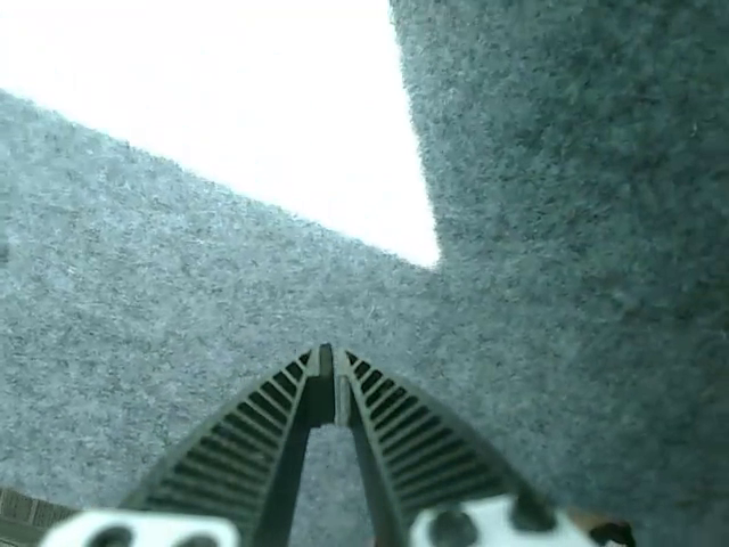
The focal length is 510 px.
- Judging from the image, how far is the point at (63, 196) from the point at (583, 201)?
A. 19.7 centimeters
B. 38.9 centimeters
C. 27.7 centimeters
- A
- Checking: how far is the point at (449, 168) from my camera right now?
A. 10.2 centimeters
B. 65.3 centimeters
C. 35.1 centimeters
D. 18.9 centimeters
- D
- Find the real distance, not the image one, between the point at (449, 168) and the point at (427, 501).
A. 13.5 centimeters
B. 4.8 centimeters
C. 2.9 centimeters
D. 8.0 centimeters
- A
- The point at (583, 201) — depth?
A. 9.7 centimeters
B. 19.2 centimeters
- B
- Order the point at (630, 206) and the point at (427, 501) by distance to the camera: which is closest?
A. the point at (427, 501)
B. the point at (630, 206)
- A
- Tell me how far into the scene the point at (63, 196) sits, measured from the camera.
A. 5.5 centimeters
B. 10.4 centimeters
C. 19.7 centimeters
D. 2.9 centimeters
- C
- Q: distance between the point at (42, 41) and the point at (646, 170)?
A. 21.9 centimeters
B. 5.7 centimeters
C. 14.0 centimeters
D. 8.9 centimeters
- A
